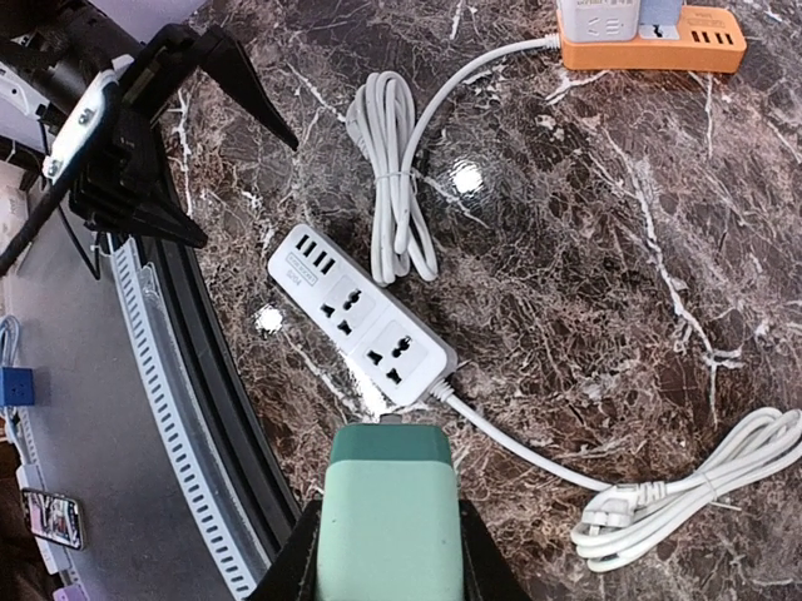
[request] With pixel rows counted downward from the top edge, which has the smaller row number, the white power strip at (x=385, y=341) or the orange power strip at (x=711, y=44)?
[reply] the orange power strip
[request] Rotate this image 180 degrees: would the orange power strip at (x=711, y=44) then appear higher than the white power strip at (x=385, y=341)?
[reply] no
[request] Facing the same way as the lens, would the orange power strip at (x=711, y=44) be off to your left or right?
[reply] right
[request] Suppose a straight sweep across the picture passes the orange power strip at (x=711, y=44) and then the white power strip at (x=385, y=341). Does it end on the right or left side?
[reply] left
